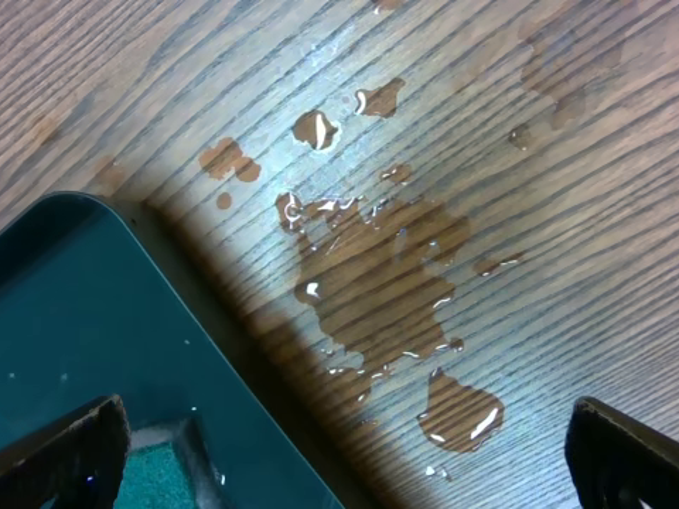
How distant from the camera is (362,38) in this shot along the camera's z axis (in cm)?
18.5

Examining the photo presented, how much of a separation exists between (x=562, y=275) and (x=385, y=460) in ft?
0.393

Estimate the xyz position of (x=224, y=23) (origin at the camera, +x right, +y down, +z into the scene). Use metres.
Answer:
(-0.048, -0.096, 0.189)

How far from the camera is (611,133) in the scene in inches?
7.19

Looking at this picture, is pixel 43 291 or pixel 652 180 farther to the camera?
pixel 43 291

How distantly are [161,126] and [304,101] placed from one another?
0.210 ft

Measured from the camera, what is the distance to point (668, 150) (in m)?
0.182

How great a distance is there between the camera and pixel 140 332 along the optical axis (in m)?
0.216

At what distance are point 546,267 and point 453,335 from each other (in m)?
0.050

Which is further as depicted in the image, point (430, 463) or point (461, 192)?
point (430, 463)

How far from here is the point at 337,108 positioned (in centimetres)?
19.1

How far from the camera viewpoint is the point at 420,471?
221 mm

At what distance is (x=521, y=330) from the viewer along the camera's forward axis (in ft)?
0.664

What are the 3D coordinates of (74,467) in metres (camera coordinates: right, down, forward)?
(-0.045, 0.036, 0.078)

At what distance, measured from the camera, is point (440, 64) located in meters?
0.184

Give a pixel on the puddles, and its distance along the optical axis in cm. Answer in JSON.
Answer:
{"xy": [378, 284], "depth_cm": 20.4}

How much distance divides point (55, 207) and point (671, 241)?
250 mm
